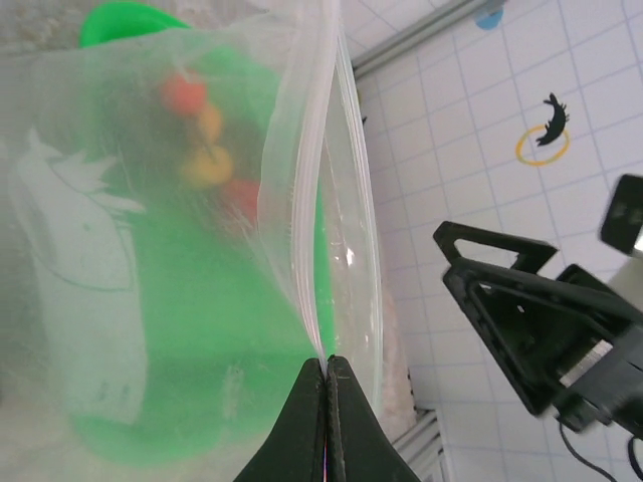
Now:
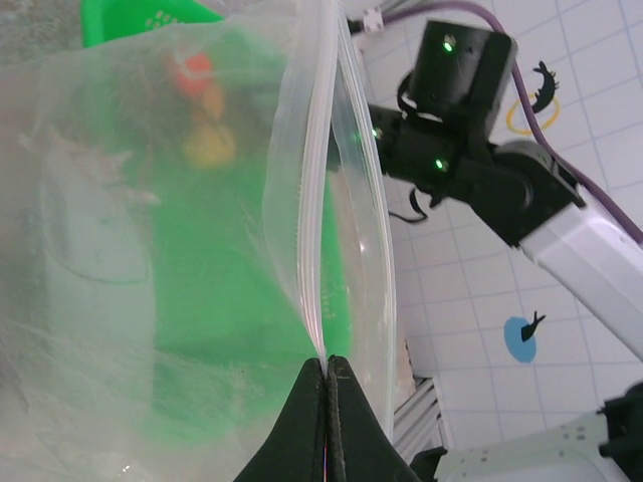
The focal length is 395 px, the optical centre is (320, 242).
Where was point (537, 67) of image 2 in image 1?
[547, 99]
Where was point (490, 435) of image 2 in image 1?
[494, 475]
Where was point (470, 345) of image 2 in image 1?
[475, 379]
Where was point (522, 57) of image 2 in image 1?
[532, 90]
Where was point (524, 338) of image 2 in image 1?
hidden
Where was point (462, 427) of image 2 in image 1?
[465, 464]
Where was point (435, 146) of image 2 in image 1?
moved
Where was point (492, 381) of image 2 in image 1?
[497, 417]
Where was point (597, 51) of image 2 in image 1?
[608, 85]
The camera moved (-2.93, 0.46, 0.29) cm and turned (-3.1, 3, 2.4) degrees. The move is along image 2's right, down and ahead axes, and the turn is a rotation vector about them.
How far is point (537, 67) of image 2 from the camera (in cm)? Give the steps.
In image 1: (547, 99)
Lens distortion: small
Corrected for the turn = (547, 99) rotated by (3.1, -3, -2.4) degrees = (518, 70)
Shift in x = 518 - 537 = -19 px
Pixels from centre = 518 - 320 = 198 px
Depth = (focal length * move right - pixels from centre * move ahead) / shift = (395 * (-2.93) - 198 * 0.29) / (-19) = (-1157.35 - 57.42) / (-19) = -1214.77 / (-19) = 63.9 cm
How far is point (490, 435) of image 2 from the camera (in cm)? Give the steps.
In image 1: (494, 475)
Lens distortion: small
Corrected for the turn = (494, 475) rotated by (3.1, -3, -2.4) degrees = (474, 436)
Shift in x = 474 - 490 = -16 px
Pixels from centre = 474 - 320 = 154 px
Depth = (focal length * move right - pixels from centre * move ahead) / shift = (395 * (-2.93) - 154 * 0.29) / (-16) = (-1157.35 - 44.66) / (-16) = -1202.01 / (-16) = 75.1 cm
